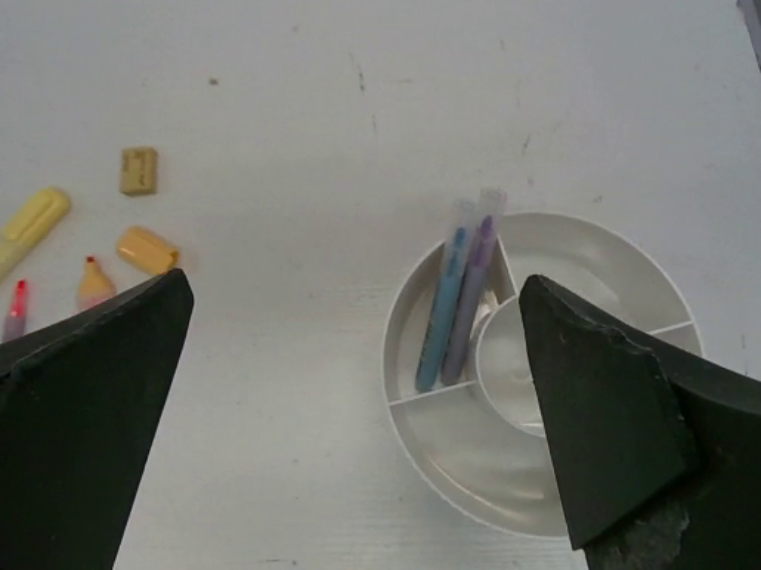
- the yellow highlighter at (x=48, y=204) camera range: 0.401 m
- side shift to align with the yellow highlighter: 0.226 m left
